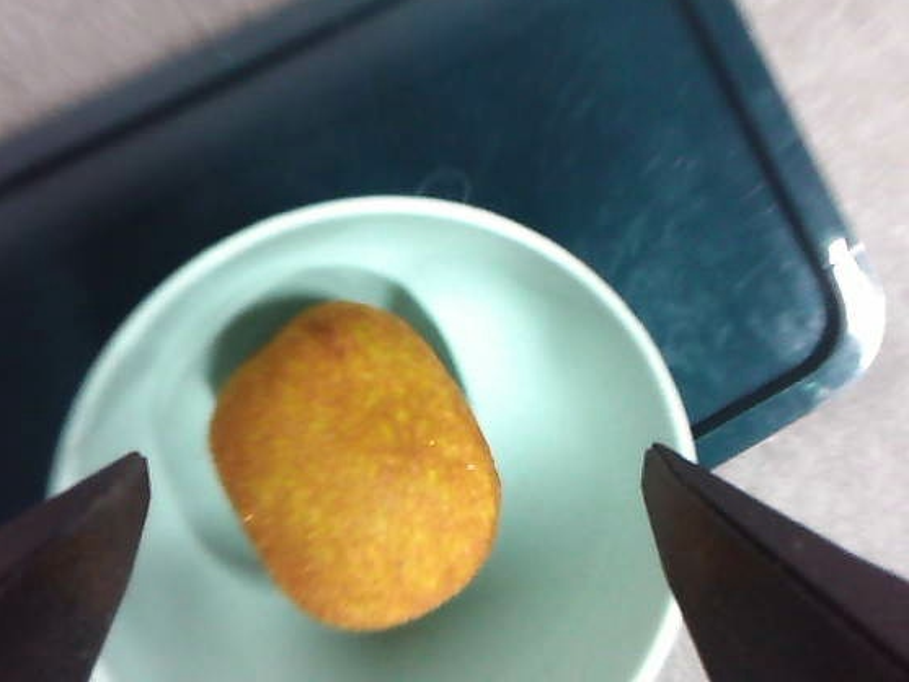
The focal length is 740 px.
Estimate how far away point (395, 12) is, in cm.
20.2
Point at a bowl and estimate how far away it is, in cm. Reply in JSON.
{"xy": [562, 376], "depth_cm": 17.9}
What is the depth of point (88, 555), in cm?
10.2
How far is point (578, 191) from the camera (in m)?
0.206
